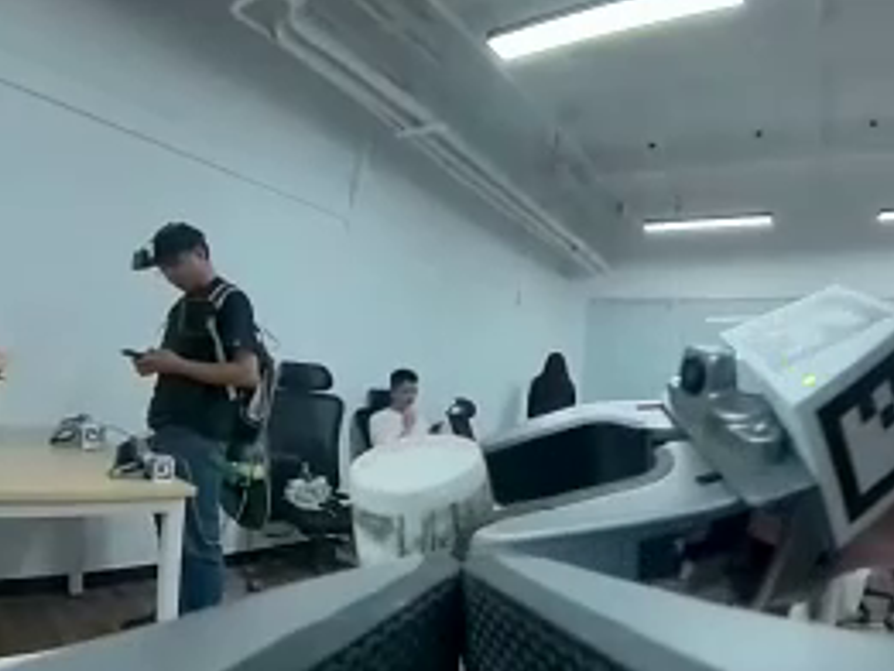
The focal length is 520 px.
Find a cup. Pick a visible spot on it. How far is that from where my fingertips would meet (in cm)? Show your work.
Where the fingertips would meet: at (491, 533), depth: about 11.0 cm
Cup: at (416, 494), depth: about 17.8 cm
Ahead = object depth - fingertip depth = 17.8 - 11.0 = 6.8 cm
Right of the fingertips: about -2.2 cm
Down from the fingertips: about 1.8 cm
Total distance = sqrt(ahead^2 + right^2 + down^2) = sqrt(6.8^2 + (-2.2)^2 + 1.8^2) = 7.4 cm
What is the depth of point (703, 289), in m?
5.62
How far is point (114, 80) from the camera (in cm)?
215.8
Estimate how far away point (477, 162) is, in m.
3.68
